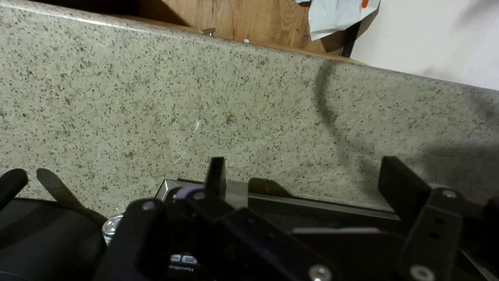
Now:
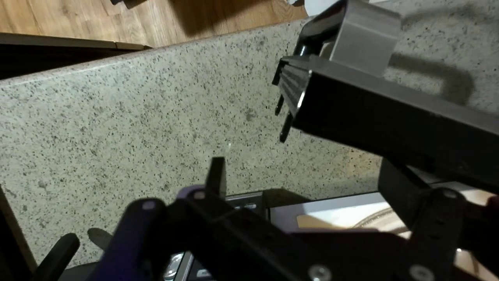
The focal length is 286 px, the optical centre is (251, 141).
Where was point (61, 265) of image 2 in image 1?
[6, 200]
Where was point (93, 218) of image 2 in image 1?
[47, 159]
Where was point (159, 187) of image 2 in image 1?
[123, 153]
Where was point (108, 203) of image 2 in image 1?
[67, 151]
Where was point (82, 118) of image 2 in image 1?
[66, 65]
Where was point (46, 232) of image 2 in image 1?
out of view
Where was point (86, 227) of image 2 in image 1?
[37, 166]
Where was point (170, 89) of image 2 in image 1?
[165, 71]
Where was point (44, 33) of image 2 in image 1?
out of view
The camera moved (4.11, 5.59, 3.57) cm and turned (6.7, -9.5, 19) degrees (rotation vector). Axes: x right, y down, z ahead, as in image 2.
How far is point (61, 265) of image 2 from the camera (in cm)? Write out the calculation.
Match in image 1: (6, 200)
Lens distortion: small
With the camera's turn undone = (6, 200) rotated by (-6.7, 9.5, -19) degrees = (104, 292)
Disparity in x = 104 - 61 = 43 px
Pixels from centre = 104 - 251 = -147 px
Depth = (focal length * move right - pixels from centre * move ahead) / disparity = (286 * 4.11 - (-147) * 3.57) / 43 = (1175.46 - (-524.79)) / 43 = 1700.25 / 43 = 39.5 cm
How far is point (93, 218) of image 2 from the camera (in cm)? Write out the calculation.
Match in image 1: (47, 159)
Lens distortion: small
With the camera's turn undone = (47, 159) rotated by (-6.7, 9.5, -19) degrees = (127, 243)
Disparity in x = 127 - 93 = 34 px
Pixels from centre = 127 - 251 = -124 px
Depth = (focal length * move right - pixels from centre * move ahead) / disparity = (286 * 4.11 - (-124) * 3.57) / 34 = (1175.46 - (-442.68)) / 34 = 1618.14 / 34 = 47.6 cm
